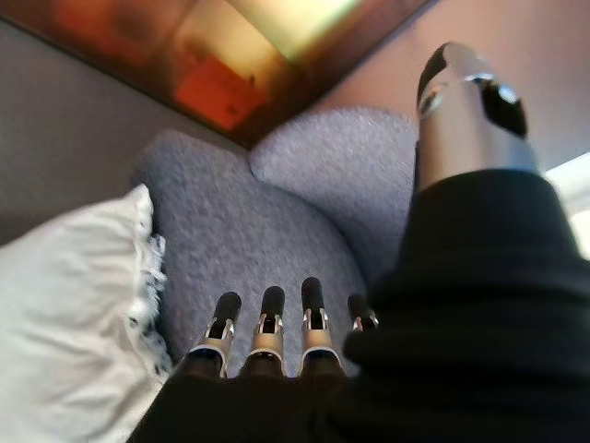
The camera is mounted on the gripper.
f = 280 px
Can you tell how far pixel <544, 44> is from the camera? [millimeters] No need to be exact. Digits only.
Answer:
789
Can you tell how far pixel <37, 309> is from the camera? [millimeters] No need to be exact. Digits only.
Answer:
306
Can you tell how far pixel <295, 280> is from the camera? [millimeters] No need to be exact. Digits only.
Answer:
532
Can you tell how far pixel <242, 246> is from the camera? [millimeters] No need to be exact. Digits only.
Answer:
466
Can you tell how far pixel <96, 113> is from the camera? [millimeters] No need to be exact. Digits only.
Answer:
845
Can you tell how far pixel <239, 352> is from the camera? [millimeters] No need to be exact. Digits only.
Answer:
386
